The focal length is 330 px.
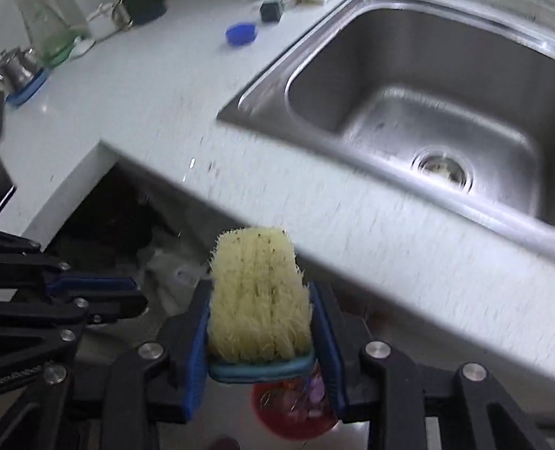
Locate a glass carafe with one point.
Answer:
(39, 23)

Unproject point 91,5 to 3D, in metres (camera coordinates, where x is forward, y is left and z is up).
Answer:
(0.550, 0.435, 0.513)

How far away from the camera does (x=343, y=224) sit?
247 millimetres

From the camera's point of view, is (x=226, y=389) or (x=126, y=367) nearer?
(x=126, y=367)

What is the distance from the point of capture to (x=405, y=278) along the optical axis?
0.721ft

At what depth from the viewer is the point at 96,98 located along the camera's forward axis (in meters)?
0.40

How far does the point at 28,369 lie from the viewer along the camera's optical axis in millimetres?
82

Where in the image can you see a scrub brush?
(259, 300)

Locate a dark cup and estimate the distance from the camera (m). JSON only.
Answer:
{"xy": [144, 4], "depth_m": 0.493}

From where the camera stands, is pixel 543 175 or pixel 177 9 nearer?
pixel 543 175

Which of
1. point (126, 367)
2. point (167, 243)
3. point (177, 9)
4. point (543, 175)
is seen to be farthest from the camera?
point (167, 243)

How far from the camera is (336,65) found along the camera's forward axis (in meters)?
0.41

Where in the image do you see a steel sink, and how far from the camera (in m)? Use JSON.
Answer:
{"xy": [448, 108], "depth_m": 0.500}

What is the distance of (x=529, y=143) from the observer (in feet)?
1.44

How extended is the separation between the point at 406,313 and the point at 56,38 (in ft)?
2.80

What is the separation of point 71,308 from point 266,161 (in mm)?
209

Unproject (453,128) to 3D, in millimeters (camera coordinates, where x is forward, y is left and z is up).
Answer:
(485, -303, 160)

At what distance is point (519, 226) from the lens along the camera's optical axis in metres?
0.21

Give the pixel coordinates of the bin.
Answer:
[293, 415]

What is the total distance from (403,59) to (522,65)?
8.38 inches

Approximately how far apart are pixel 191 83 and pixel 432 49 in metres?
0.39

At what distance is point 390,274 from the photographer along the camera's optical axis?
223 millimetres
